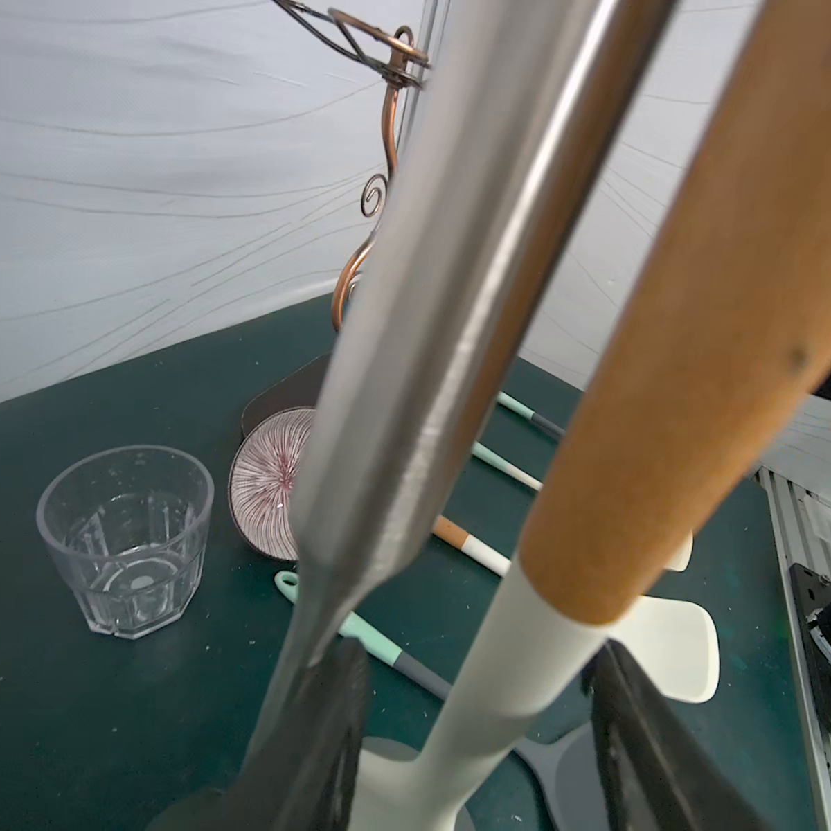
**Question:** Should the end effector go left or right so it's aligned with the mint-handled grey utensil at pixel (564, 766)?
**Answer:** right

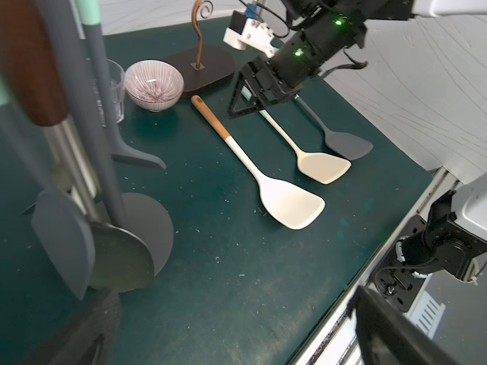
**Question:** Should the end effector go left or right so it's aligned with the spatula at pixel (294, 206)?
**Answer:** right

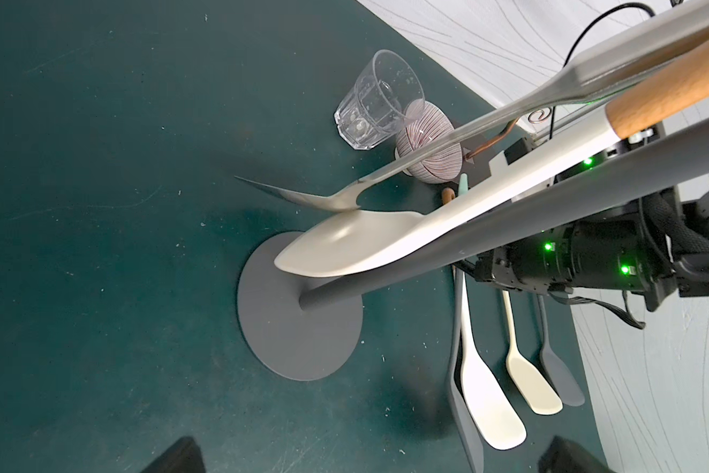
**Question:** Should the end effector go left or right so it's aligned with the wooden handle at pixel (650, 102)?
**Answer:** right

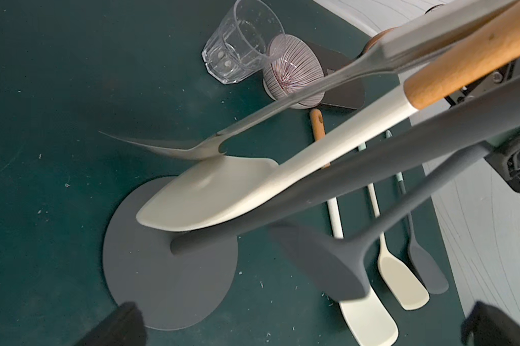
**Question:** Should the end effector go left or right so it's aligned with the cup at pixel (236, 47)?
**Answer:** left

